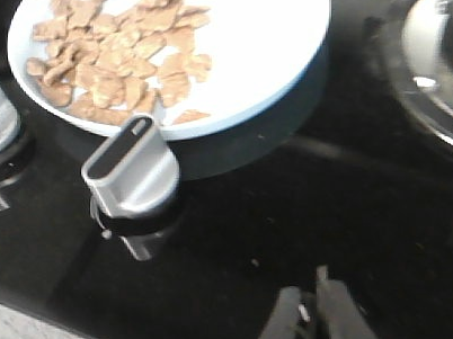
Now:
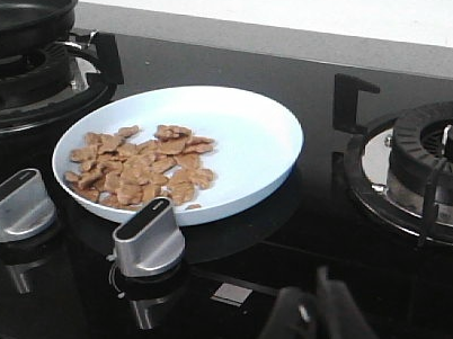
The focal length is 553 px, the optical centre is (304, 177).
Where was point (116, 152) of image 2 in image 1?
[89, 28]
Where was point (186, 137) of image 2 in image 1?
[176, 5]
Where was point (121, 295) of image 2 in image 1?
[106, 234]
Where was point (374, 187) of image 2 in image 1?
[420, 82]
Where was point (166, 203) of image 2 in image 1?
[148, 123]
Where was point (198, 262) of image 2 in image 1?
[197, 183]
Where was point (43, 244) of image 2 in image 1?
[9, 162]
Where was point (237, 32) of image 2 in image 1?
out of view
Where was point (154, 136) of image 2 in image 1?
[137, 4]
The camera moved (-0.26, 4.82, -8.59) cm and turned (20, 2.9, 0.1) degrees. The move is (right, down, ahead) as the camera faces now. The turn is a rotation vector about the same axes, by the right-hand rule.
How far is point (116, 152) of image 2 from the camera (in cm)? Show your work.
Same point in image 1: (89, 28)
Lens distortion: small
With the camera's turn undone = (89, 28) rotated by (-20, -2.9, -0.1) degrees = (63, 224)
Disparity in y = 224 - 152 = 72 px
Pixels from centre = 224 - 177 = 47 px
Depth = (focal length * move down - pixels from centre * move ahead) / disparity = (553 * 4.82 - 47 * (-8.59)) / 72 = (2665.46 - (-403.73)) / 72 = 3069.19 / 72 = 42.6 cm
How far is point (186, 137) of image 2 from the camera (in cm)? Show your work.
Same point in image 1: (176, 5)
Lens distortion: small
With the camera's turn undone = (176, 5) rotated by (-20, -2.9, -0.1) degrees = (152, 203)
Disparity in y = 203 - 137 = 66 px
Pixels from centre = 203 - 177 = 26 px
Depth = (focal length * move down - pixels from centre * move ahead) / disparity = (553 * 4.82 - 26 * (-8.59)) / 66 = (2665.46 - (-223.34)) / 66 = 2888.8 / 66 = 43.8 cm
